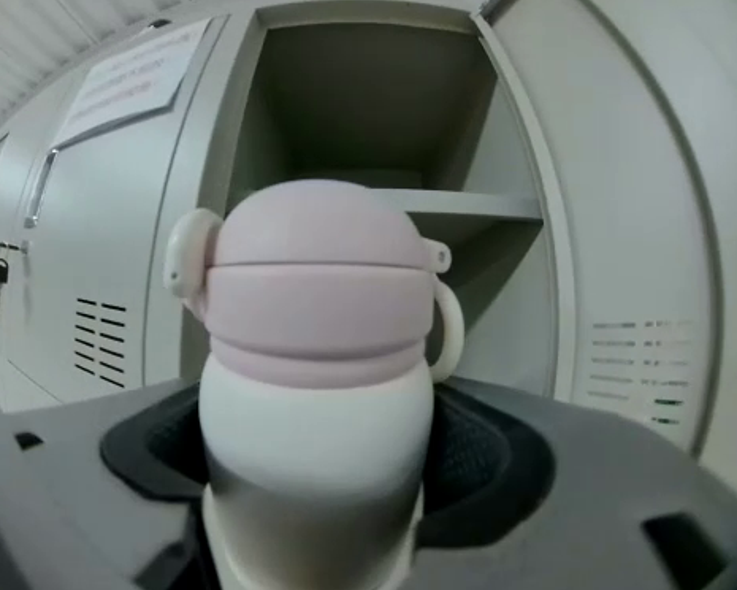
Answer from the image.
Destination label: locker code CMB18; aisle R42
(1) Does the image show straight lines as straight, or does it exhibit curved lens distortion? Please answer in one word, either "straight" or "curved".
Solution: Curved
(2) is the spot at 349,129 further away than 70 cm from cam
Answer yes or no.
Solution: No
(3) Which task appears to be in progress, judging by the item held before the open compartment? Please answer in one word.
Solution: Storing
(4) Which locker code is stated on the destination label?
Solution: Locker code CMB18
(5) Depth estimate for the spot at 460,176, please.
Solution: 36.2 cm
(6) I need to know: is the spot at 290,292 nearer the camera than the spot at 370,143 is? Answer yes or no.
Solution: Yes
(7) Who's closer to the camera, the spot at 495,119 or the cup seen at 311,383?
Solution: The cup seen at 311,383
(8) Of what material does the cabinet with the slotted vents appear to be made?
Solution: The cabinet appears to be made of painted metal.
